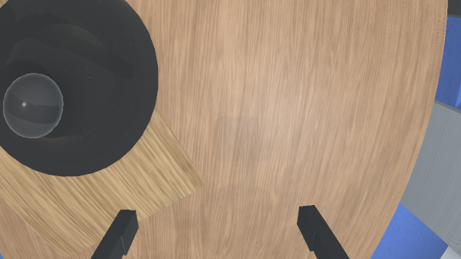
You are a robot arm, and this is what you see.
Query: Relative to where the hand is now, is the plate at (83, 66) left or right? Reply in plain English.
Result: To grasp the plate at (83, 66), the jaws have to slide left.
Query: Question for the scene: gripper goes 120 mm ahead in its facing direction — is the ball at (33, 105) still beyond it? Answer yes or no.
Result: No
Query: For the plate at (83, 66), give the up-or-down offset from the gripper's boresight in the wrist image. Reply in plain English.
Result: In the tool frame, the up-or-down offset from the tool line to the plate at (83, 66) is 95 mm up.
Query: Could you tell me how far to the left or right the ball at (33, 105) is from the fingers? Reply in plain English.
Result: The side-to-side move that centers the gripper on the ball at (33, 105) is 162 mm left.
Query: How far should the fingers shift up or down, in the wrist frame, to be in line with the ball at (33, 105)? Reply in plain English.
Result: In the gripper frame, the ball at (33, 105)'s up/down displacement from the approach line is 64 mm up.
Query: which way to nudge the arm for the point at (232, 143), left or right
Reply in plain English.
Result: Measured against the claw, the point at (232, 143) lies right.
